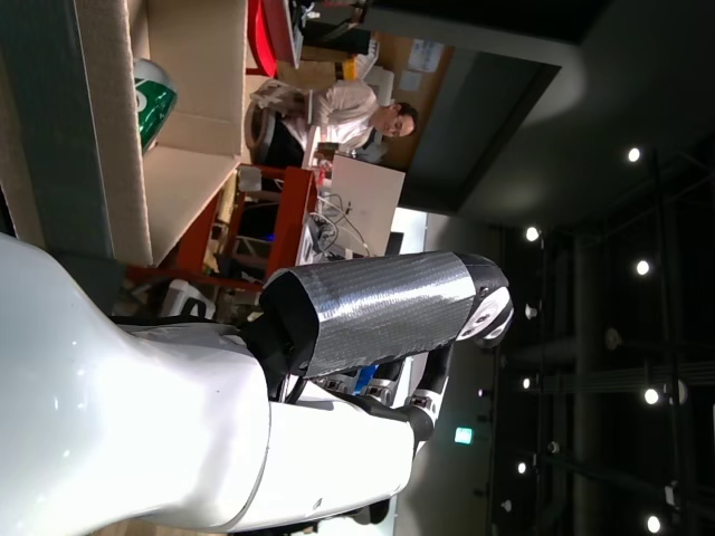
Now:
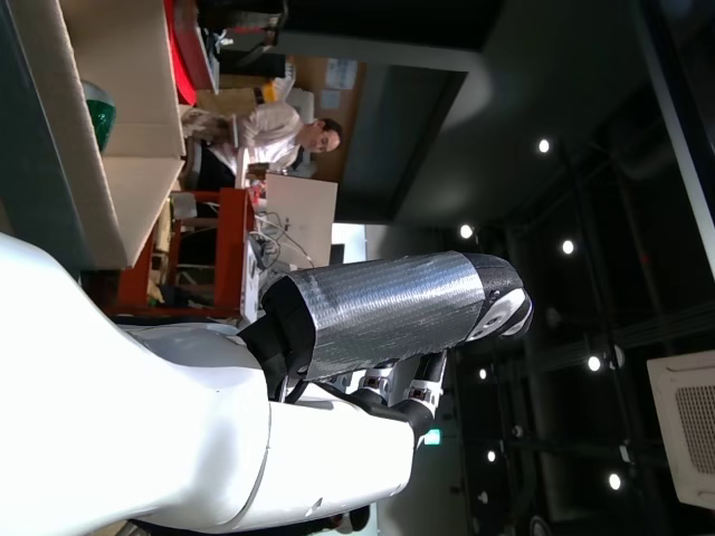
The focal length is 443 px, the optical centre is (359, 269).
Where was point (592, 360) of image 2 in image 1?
[650, 391]
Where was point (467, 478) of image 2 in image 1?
[493, 484]
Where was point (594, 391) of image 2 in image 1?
[648, 424]
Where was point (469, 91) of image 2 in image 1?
[560, 86]
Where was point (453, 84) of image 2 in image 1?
[542, 77]
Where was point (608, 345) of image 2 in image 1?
[671, 378]
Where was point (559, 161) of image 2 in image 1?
[648, 172]
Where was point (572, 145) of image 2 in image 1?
[665, 157]
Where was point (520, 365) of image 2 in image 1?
[567, 381]
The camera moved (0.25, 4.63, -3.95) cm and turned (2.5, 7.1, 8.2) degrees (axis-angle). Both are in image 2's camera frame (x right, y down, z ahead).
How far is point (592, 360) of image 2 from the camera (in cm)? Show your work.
In image 1: (650, 391)
Lens distortion: small
Corrected for the turn = (650, 391) rotated by (-2.5, -7.1, -8.2) degrees = (594, 366)
Parallax in y = 366 - 360 = 6 px, too small to triangulate
Depth by eye ≈ 418.2 cm
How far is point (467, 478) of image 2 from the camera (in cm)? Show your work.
In image 1: (493, 484)
Lens distortion: small
Corrected for the turn = (493, 484) rotated by (-2.5, -7.1, -8.2) degrees = (467, 483)
Parallax in y = 483 - 478 = 5 px, too small to triangulate
Depth by eye ≈ 526.3 cm
